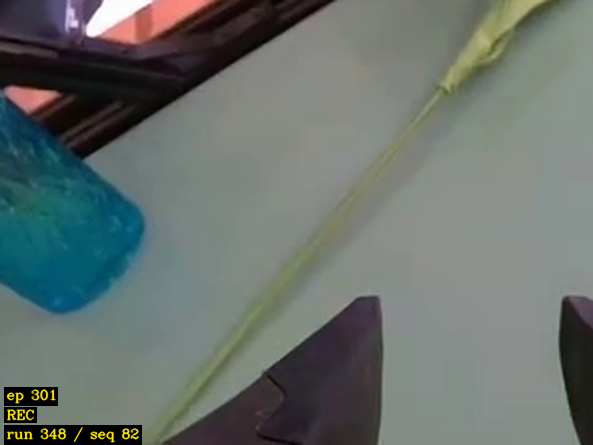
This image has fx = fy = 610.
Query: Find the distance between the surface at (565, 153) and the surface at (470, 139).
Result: 40 millimeters
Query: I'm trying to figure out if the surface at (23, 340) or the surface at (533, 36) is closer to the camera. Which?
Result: the surface at (533, 36)
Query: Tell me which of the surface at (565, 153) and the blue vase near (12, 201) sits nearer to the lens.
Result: the surface at (565, 153)
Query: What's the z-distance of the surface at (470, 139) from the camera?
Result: 230 millimeters
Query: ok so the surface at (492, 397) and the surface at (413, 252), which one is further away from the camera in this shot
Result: the surface at (413, 252)
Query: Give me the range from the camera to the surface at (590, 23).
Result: 232 millimeters
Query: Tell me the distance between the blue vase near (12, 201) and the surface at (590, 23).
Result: 241 millimeters
